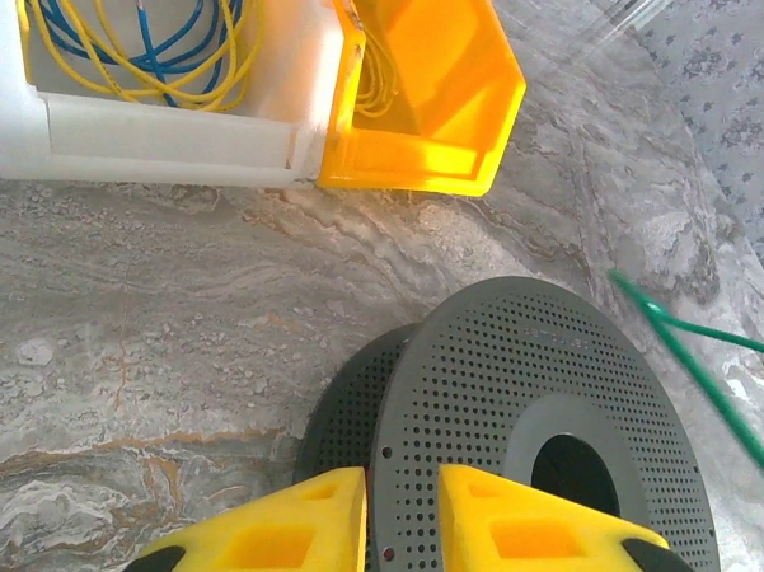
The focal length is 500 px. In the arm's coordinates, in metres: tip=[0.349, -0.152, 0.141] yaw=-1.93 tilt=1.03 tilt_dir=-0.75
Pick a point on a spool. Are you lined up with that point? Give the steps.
Spool: at (487, 383)
Spot straight below the gripper: (219, 525)
Gap right in the image: about 0.079 m
Gap up in the image: about 0.052 m
Image right, in the arm's axes = (cos(yaw), sin(yaw)) = (cos(-1.93), sin(-1.93)) = (-0.352, -0.936)
Image up, in the arm's axes = (-sin(yaw), cos(yaw)) = (0.936, -0.352)
Move = gap right * image right + gap up * image up = 0.079 * (-0.352, -0.936) + 0.052 * (0.936, -0.352) = (0.021, -0.092) m
Target = tip + move = (0.349, -0.152) + (0.021, -0.092) = (0.370, -0.244) m
Distance to move = sqrt(0.021^2 + (-0.092)^2) = 0.094 m
Lined up (within 0.02 m)? 0.094 >= 0.02, so no
